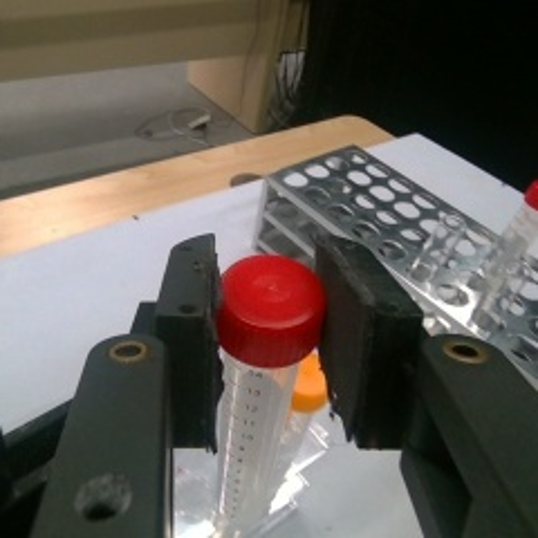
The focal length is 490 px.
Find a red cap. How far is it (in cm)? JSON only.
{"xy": [270, 319], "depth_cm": 9.1}
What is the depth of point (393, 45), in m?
1.275
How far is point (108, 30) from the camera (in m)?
1.447
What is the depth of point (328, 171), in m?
0.380
